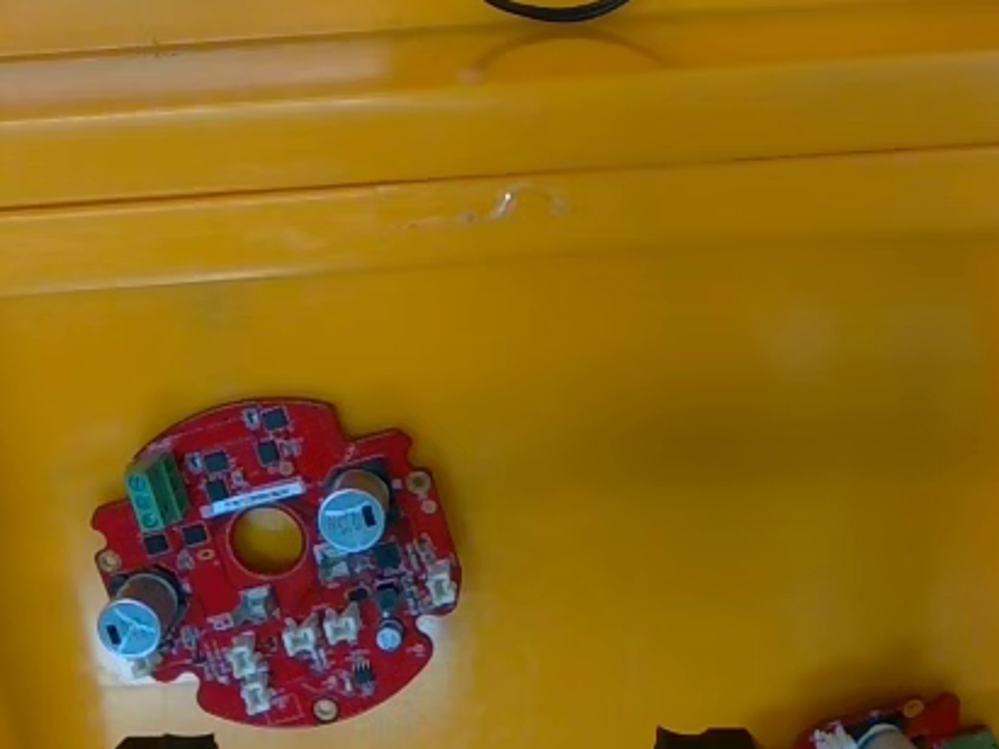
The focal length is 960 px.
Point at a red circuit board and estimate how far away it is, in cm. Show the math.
Location: (234, 631)
Opposite edges: (180, 597), (440, 510)
Apparent span = √((440 − 180)² + (597 − 510)²) = 274 px
Actual span ≈ 7.3 cm
Distance = focal length × actual span ÷ apparent span = 960 × 7.3 ÷ 274 = 25.6 cm
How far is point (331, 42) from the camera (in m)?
0.212
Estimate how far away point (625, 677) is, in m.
0.272
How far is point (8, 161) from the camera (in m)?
0.156
